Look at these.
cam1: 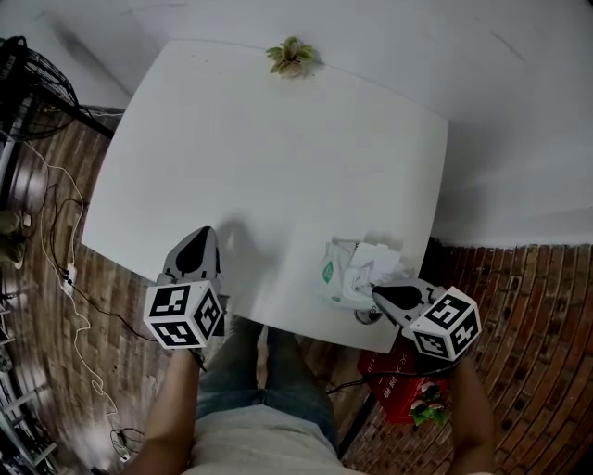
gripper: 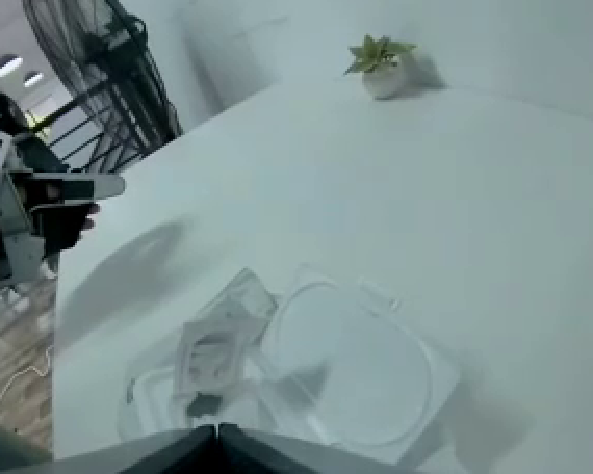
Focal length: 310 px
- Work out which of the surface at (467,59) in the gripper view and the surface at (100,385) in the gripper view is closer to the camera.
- The surface at (100,385) in the gripper view is the nearer one.
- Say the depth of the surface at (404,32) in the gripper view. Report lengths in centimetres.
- 43.0 centimetres from the camera.
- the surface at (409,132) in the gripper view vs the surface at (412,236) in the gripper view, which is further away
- I think the surface at (409,132) in the gripper view.
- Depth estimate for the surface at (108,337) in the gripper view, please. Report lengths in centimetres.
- It's 22.6 centimetres away.
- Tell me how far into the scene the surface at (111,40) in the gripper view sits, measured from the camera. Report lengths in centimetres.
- Close to 80.1 centimetres.
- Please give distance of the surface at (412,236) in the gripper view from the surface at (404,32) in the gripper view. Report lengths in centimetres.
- approx 36.4 centimetres
